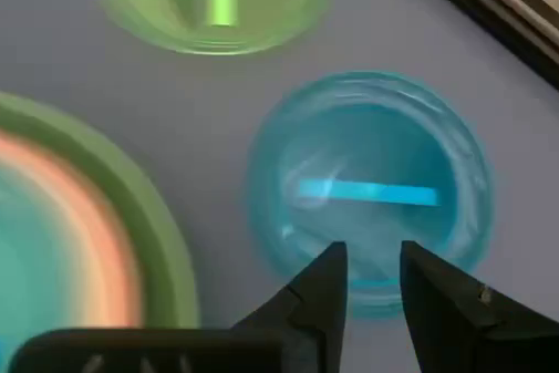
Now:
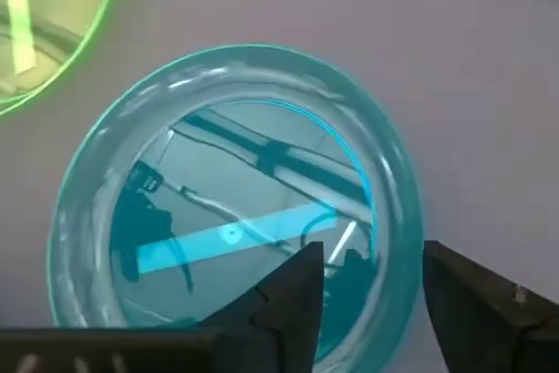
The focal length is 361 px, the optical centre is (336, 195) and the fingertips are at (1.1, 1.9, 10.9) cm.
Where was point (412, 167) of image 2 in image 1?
[491, 184]
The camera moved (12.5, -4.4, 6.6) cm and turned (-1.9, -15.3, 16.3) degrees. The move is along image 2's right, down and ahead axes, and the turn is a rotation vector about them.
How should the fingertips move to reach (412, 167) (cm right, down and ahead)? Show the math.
Match in image 1: (491, 184)
Lens distortion: small
With the camera's turn undone = (491, 184) rotated by (1.9, 15.3, -16.3) degrees = (609, 103)
Parallax in x = 609 − 412 = 197 px
Pixels from centre = 609 − 336 = 273 px
Depth = (focal length × move right − pixels from centre × move ahead) ÷ parallax = (361 × 12.5 − 273 × 6.6) ÷ 197 = (4512.5 − 1801.8) ÷ 197 = 2710.7 ÷ 197 = 13.8 cm
Right of the camera = (x − centre x) × depth ÷ focal length = (412 − 336) × 13.8 ÷ 361 = 2.9 cm
Down from the camera = (y − centre y) × depth ÷ focal length = (167 − 195) × 13.8 ÷ 361 = -1.1 cm
Offset = (right, down, depth) − fingertips = (2.9, -1.1, 13.8) − (1.1, 1.9, 10.9) = (1.8, -3.0, 2.9) cm
Is that point where the fingertips would close? no
